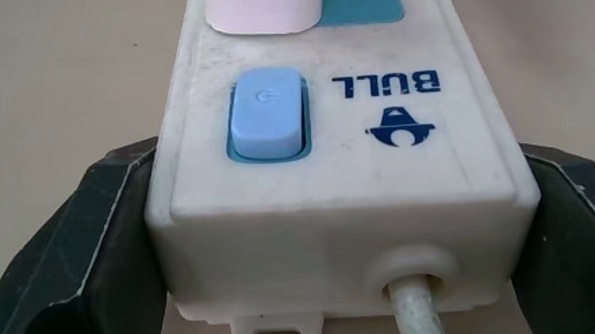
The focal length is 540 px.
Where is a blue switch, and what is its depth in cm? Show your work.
Location: (265, 112)
Endpoints: (230, 114), (304, 114)
Apparent size = 304 - 230 = 74 px
True size ≈ 1.1 cm
Distance = focal length · true size / apparent size = 540 · 1.1 / 74 = 8.0 cm
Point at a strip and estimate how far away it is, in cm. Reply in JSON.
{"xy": [334, 144], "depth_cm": 7.9}
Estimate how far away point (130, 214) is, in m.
0.070
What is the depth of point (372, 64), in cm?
9.2
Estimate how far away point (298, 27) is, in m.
0.098
